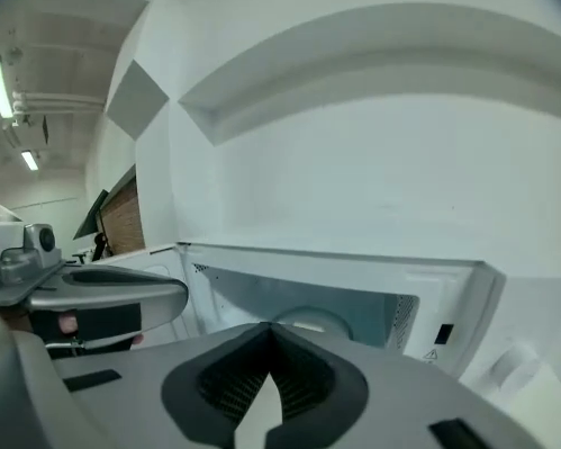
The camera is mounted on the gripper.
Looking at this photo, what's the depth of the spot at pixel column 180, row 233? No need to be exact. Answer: 51 centimeters
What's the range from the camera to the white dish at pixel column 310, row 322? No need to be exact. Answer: 32 centimeters
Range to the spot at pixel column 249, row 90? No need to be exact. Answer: 51 centimeters
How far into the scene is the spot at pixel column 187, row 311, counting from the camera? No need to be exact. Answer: 23 centimeters
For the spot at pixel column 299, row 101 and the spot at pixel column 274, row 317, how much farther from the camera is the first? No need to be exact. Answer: 10 centimeters
